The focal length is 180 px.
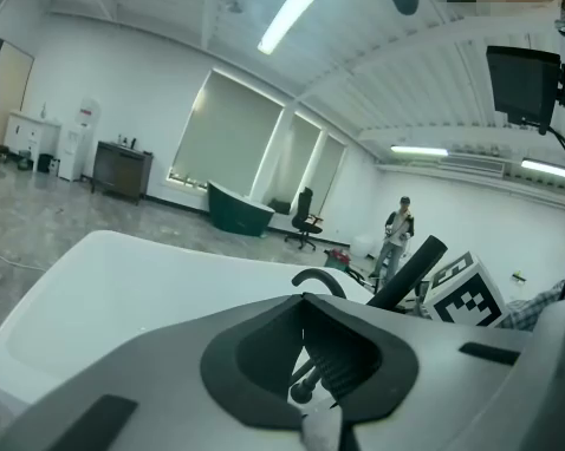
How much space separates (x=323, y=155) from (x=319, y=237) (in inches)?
88.83

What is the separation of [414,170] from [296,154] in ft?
10.174

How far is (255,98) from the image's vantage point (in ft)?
10.610

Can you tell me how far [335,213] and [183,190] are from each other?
3.808 meters

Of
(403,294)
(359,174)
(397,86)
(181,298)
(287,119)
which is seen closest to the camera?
(403,294)

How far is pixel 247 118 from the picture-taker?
3333mm

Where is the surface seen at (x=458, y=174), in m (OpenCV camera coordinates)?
(3.777, -1.014, 2.725)

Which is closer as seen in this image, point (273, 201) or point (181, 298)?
point (181, 298)

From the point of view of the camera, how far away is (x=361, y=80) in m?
2.183

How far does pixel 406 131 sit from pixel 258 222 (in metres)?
3.514

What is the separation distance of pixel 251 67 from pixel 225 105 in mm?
912

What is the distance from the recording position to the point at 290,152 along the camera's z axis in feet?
12.817

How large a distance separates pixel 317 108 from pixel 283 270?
3.714 m

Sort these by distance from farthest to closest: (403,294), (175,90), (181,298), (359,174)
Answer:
(359,174), (175,90), (181,298), (403,294)

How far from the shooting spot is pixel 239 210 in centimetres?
307.8

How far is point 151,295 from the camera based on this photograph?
2.536ft

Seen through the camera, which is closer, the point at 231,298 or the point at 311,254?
the point at 231,298

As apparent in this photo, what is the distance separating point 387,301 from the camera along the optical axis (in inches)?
8.81

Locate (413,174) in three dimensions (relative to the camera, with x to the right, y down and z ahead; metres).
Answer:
(3.628, -1.367, 4.091)

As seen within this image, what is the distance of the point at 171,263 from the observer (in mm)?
850

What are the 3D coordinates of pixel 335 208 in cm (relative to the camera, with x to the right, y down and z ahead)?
(146.9, -46.7, 482.7)

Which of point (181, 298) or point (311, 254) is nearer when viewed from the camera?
point (181, 298)

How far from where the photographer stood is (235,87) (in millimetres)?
3004
